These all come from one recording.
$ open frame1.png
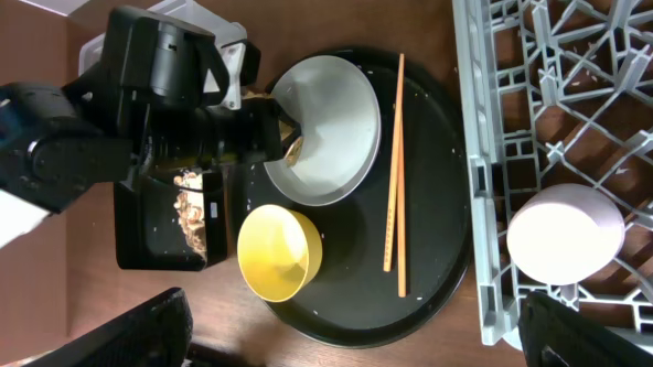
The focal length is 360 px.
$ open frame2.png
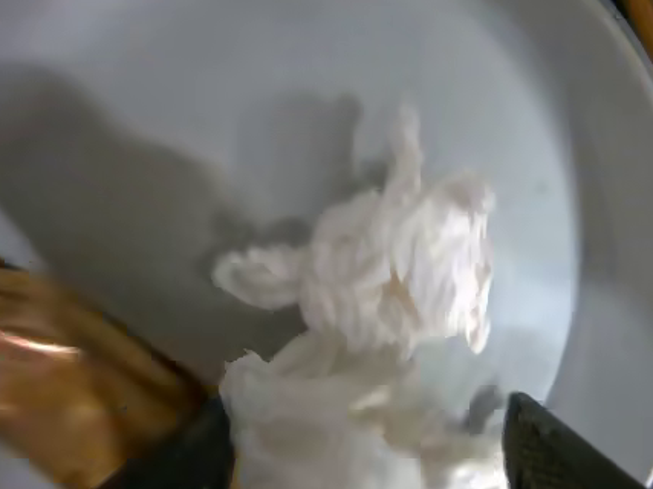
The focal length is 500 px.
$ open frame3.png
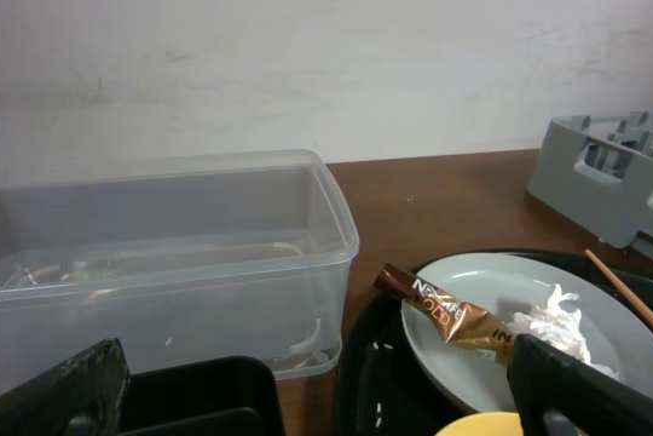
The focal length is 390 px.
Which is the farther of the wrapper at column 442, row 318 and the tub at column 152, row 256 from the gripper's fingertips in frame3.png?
The tub
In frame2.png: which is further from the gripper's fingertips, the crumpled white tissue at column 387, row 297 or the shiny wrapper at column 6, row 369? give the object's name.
The shiny wrapper
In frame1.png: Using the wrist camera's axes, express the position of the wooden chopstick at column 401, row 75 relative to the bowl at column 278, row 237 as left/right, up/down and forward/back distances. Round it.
0.15 m right, 0.19 m up, 0.10 m back
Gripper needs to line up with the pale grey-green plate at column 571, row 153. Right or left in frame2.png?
Right
